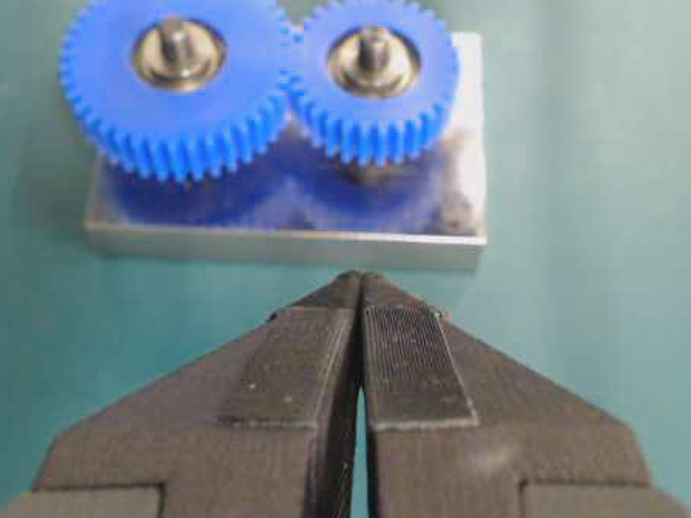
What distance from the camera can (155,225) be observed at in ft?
1.065

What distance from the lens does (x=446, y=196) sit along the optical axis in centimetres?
33.0

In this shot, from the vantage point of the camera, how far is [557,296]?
0.329 metres

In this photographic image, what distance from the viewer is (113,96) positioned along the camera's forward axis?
0.989 ft

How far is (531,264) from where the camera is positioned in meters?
0.334

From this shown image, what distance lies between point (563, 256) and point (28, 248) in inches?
7.19

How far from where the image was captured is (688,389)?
0.313 metres

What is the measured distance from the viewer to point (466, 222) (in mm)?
325

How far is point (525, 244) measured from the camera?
338mm

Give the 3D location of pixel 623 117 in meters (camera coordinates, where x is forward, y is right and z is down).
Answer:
(0.363, 0.104, -0.053)

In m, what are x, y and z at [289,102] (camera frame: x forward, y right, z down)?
(0.313, -0.018, -0.050)

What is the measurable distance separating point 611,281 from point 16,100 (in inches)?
8.84

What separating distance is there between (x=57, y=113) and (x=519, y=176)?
0.557 feet

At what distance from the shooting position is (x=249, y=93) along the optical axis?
30.2cm

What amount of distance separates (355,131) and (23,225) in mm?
124

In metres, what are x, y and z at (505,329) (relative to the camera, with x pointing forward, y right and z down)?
(0.323, 0.053, 0.023)

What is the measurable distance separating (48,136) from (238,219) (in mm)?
85

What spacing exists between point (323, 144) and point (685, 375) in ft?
0.456
